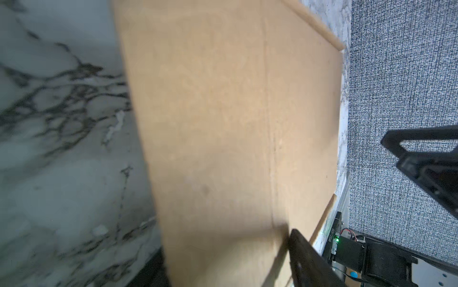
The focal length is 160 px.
Q1. distance camera the tan corrugated-cardboard paper box at column 232, row 68
A1. 2 inches

Q2. If I want the jaws centered on the tan corrugated-cardboard paper box at column 232, row 68 vertically in the wrist view, how far up or down do I go?
A2. 3 inches up

